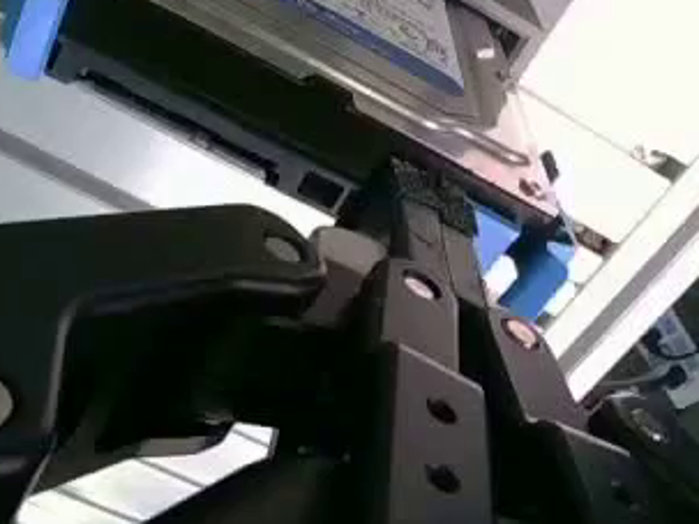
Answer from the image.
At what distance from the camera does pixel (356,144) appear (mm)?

170 mm

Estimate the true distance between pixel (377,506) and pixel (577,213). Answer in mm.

293 mm

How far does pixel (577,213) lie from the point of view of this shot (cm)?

35.4 cm

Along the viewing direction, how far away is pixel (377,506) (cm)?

7.7 cm

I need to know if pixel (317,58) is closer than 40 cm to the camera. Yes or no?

yes

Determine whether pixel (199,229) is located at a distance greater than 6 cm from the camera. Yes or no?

yes

